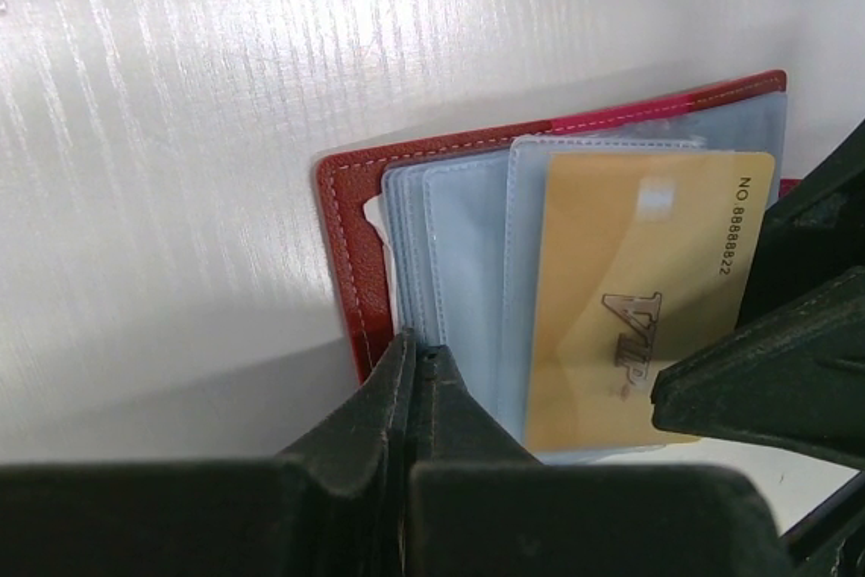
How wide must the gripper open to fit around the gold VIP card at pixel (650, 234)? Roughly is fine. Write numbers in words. Five centimetres.
